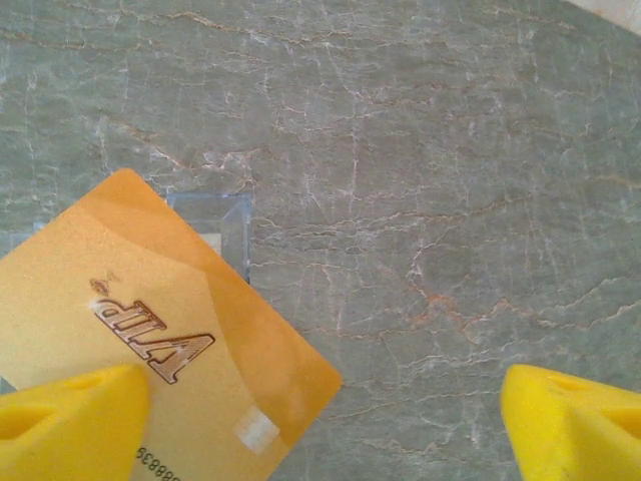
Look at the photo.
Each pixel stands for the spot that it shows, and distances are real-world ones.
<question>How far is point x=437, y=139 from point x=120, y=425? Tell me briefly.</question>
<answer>Approximately 233 mm.</answer>
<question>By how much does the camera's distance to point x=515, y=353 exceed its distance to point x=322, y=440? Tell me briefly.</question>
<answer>Roughly 41 mm farther from the camera.</answer>
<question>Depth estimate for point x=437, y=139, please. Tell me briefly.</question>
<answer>256 mm from the camera.</answer>
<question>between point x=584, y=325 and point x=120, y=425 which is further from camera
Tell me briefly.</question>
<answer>That would be point x=584, y=325.</answer>
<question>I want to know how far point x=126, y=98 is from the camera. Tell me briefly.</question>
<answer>It's 206 mm away.</answer>
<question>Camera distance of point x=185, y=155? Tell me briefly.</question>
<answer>Close to 210 mm.</answer>
